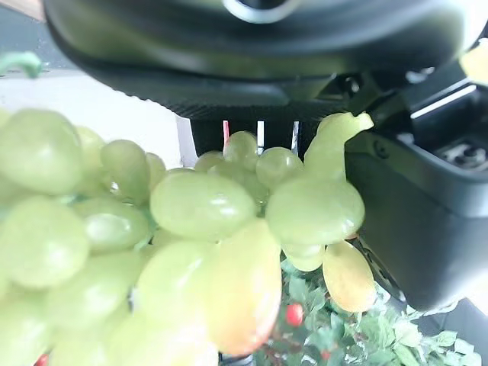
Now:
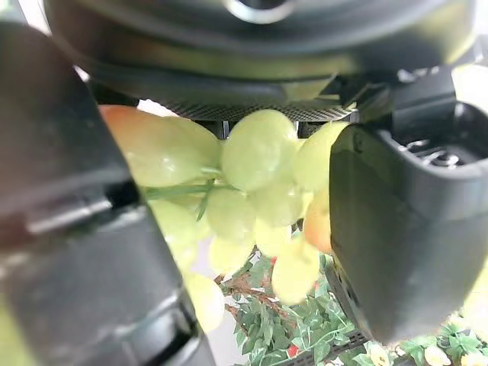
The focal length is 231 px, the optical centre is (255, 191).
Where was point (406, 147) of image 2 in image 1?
moved
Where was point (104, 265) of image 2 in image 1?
out of view
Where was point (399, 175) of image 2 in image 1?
on the gripper
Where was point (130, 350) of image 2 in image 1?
out of view
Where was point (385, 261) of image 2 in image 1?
on the gripper
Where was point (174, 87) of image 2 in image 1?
on the gripper
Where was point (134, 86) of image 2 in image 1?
on the gripper
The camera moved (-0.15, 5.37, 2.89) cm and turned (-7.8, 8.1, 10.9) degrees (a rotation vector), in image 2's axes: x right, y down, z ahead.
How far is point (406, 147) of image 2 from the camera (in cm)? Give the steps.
In image 1: it moved, so can't triangulate
Depth by eye ≈ 5.4 cm
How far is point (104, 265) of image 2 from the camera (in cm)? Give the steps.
In image 1: out of view, so can't triangulate
Depth by eye ≈ 4.8 cm
